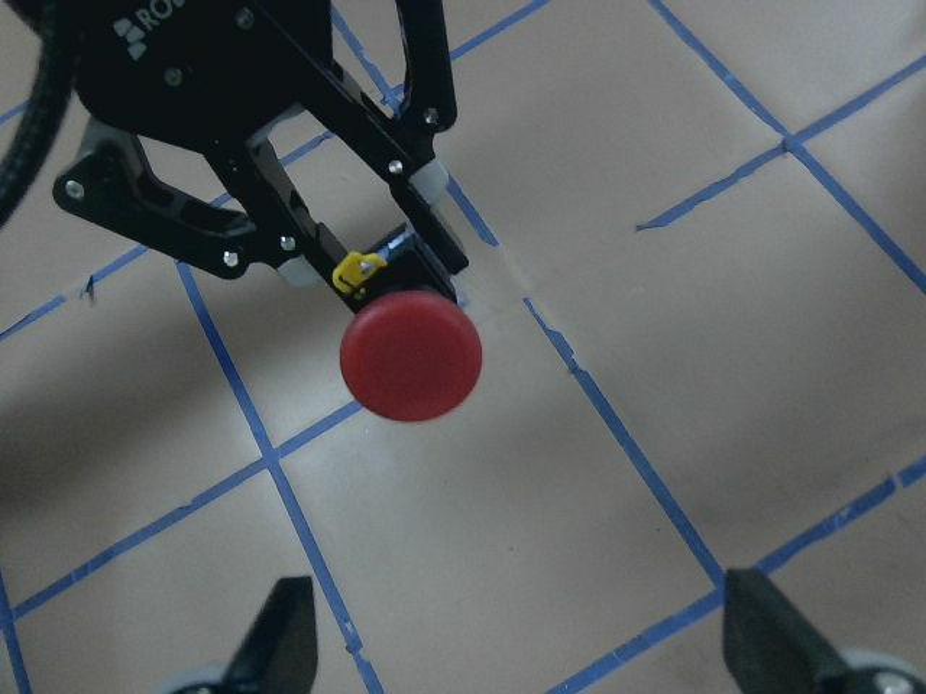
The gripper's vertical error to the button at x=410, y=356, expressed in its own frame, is 5 cm up.
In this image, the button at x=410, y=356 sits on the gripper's left.
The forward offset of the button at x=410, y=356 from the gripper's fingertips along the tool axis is 8 cm.
